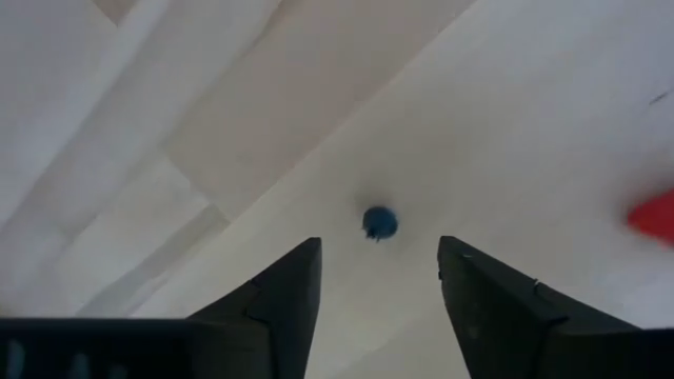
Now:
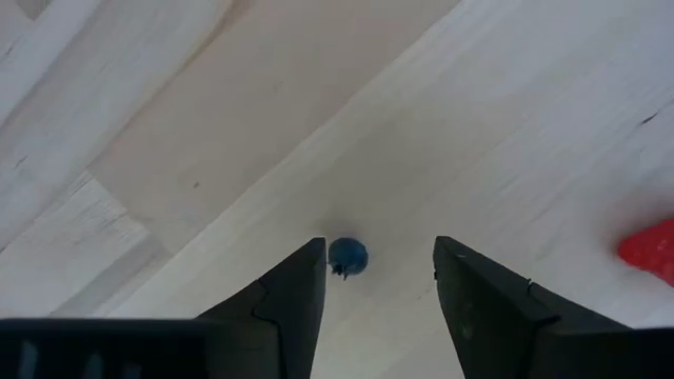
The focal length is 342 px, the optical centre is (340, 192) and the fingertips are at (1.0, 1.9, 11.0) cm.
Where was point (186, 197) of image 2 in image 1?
[241, 171]
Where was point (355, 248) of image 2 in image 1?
[386, 216]
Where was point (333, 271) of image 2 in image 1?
[367, 236]
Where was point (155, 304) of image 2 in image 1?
[215, 265]
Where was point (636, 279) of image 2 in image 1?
[645, 246]
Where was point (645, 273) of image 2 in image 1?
[653, 239]
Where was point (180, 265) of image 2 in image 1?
[236, 231]
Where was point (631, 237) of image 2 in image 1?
[639, 207]
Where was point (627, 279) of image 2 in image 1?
[636, 246]
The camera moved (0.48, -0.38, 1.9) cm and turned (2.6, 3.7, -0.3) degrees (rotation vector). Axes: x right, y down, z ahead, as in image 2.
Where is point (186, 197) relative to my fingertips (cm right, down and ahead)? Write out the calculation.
In image 1: (241, 171)
Lens distortion: small
Without the rotation = (241, 171) rotated by (-2.6, -3.7, 0.3) degrees = (217, 186)
Parallax in x = 217 - 186 = 31 px
Pixels from centre = 217 - 340 = -123 px
Depth = (focal length * move right - pixels from centre * move ahead) / parallax = (342 * 0.48 - (-123) * 1.9) / 31 = (164.16 - (-233.7)) / 31 = 397.86 / 31 = 12.8 cm
Right of the camera = (x - centre x) * depth / focal length = (186 - 340) * 12.8 / 342 = -5.8 cm
Down from the camera = (y - centre y) * depth / focal length = (197 - 192) * 12.8 / 342 = 0.2 cm
Offset = (right, down, depth) - fingertips = (-5.8, 0.2, 12.8) - (1.0, 1.9, 11.0) = (-6.8, -1.7, 1.8) cm
Between the fingers? no
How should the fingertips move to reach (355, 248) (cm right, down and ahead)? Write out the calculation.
In image 1: (386, 216)
Lens distortion: small
Without the rotation = (386, 216) rotated by (-2.6, -3.7, 0.3) degrees = (364, 232)
Parallax in y = 232 - 248 = -16 px
Pixels from centre = 232 - 192 = 40 px
Depth = (focal length * move down - pixels from centre * move ahead) / parallax = (342 * (-0.38) - 40 * 1.9) / (-16) = (-129.96 - 76) / (-16) = -205.96 / (-16) = 12.9 cm
Right of the camera = (x - centre x) * depth / focal length = (355 - 340) * 12.9 / 342 = 0.6 cm
Down from the camera = (y - centre y) * depth / focal length = (248 - 192) * 12.9 / 342 = 2.1 cm
Offset = (right, down, depth) - fingertips = (0.6, 2.1, 12.9) - (1.0, 1.9, 11.0) = (-0.4, 0.2, 1.9) cm
Between the fingers? no
